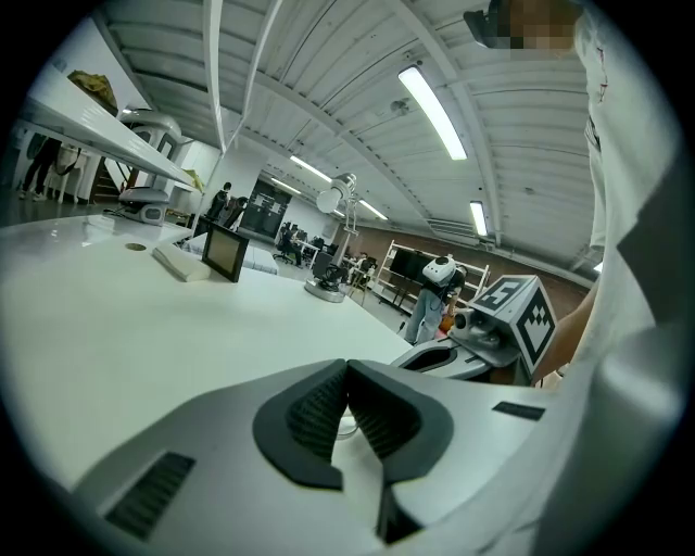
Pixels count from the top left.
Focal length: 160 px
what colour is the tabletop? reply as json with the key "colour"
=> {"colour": "white"}
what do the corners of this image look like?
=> they're black, since the fisheye lens leaves a dark round border.
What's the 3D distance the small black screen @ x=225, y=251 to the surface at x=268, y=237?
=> ~4.99 m
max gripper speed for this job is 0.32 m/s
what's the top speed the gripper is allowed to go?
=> the gripper can go at most 0.32 m/s.
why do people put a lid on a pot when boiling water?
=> the lid traps heat and steam, so the water boils faster.
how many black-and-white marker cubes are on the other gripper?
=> just one
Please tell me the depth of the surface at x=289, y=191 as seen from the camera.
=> ~4.60 m
